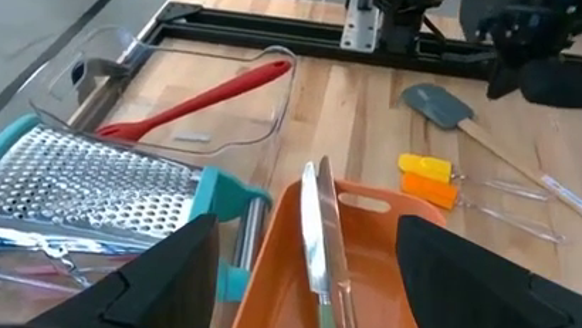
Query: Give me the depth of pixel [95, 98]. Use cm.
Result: 58.9 centimeters from the camera.
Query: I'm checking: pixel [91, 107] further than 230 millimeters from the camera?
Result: Yes.
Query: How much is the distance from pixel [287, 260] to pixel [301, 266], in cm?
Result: It's about 1.9 centimeters.
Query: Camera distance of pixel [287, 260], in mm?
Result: 417 millimeters from the camera.
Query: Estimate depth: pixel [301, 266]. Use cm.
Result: That's 42.9 centimeters.
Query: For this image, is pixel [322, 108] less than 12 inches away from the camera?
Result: No.
